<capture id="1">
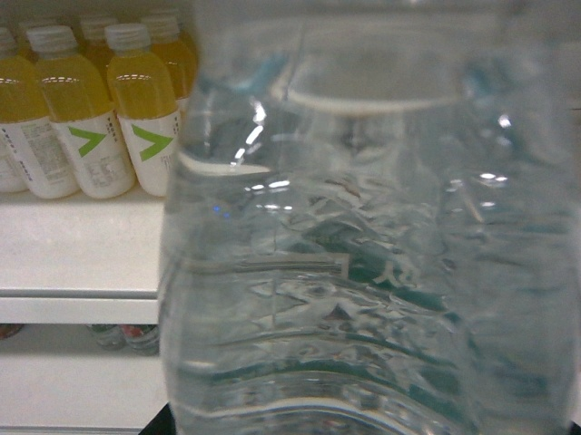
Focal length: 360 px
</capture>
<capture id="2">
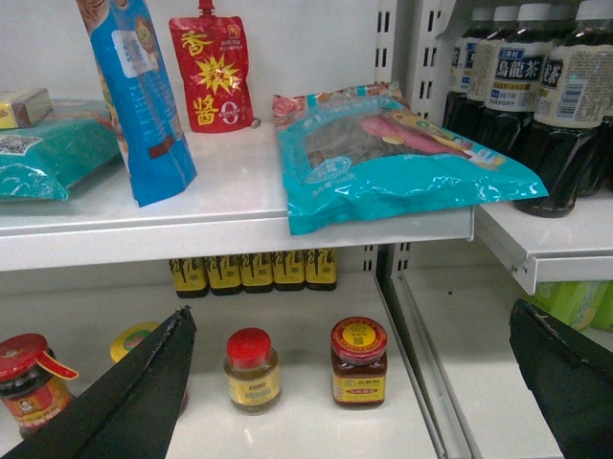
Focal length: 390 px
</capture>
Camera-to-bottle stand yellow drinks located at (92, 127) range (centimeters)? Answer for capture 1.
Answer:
It's about 39.3 cm away.
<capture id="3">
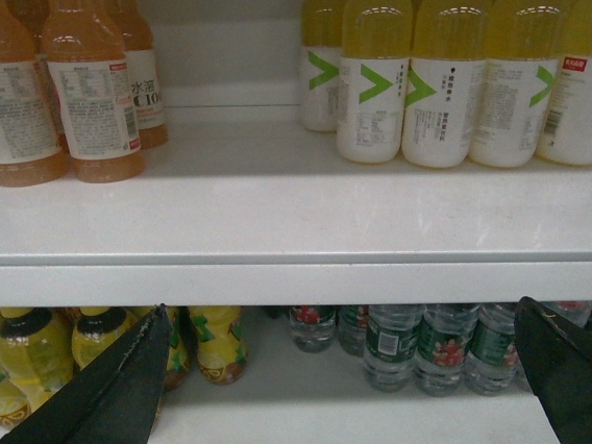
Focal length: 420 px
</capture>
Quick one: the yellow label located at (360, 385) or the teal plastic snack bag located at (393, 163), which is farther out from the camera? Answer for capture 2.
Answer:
The yellow label, it's more distant.
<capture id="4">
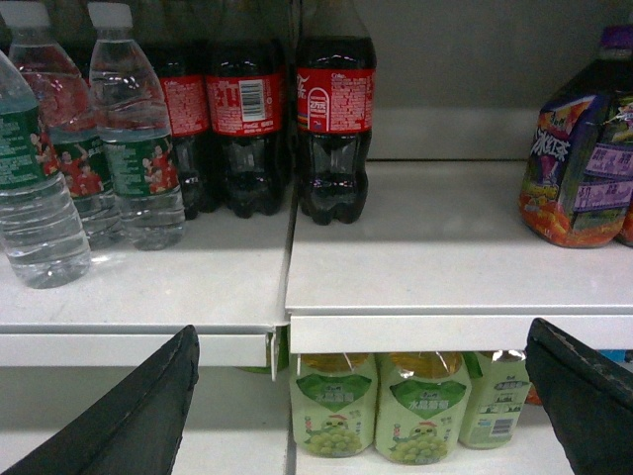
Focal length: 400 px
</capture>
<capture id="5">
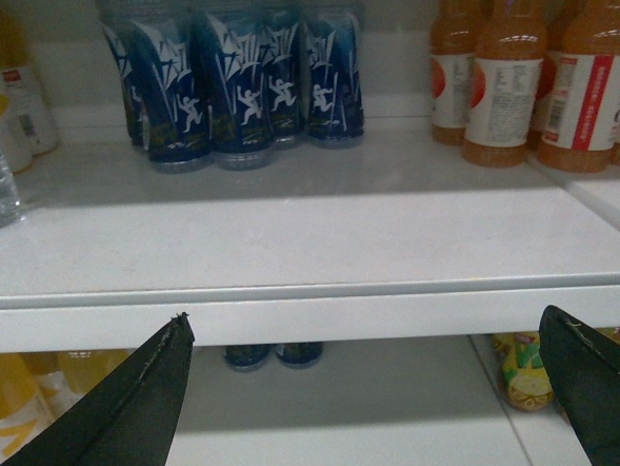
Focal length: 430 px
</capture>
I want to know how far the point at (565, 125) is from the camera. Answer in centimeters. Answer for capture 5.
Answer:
Estimated at 38.8 cm.
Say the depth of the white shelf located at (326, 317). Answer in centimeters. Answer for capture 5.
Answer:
It's about 27.1 cm away.
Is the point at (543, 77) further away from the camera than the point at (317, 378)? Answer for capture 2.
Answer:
no
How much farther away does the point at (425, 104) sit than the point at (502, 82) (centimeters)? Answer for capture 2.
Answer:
About 19.7 cm.
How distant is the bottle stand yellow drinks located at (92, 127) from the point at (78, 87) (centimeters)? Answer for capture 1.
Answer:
About 4.1 cm, straight-line.
